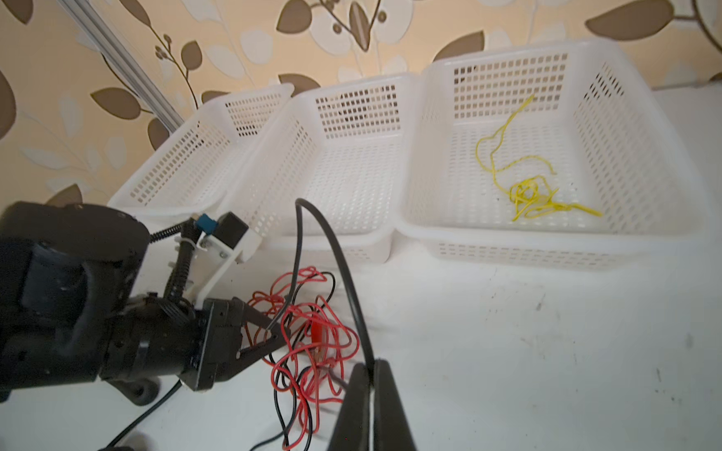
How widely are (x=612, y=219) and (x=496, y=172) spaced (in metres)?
0.150

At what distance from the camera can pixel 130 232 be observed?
0.663 feet

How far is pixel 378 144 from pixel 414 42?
0.183 metres

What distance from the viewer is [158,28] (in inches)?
24.11

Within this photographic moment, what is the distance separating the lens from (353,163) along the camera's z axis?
531 mm

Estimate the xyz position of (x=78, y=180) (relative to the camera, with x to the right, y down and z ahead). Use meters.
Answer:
(-0.619, -0.094, 0.632)

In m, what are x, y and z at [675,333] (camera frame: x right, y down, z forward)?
(0.291, 0.094, 0.247)

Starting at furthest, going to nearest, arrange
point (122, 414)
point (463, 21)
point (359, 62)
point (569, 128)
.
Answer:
point (359, 62) > point (463, 21) > point (569, 128) > point (122, 414)

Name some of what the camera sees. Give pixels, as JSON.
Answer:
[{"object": "black cable", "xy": [337, 253]}]

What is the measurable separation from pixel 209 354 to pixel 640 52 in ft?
2.308

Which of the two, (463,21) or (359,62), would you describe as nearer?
(463,21)

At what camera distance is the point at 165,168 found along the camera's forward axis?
0.588 metres

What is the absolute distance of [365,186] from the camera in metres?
0.484

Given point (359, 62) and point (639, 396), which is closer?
point (639, 396)

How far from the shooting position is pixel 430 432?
26.1 centimetres

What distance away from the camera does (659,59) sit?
42.3 centimetres

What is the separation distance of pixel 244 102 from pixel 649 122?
70.8 cm

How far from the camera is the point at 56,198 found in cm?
60.1
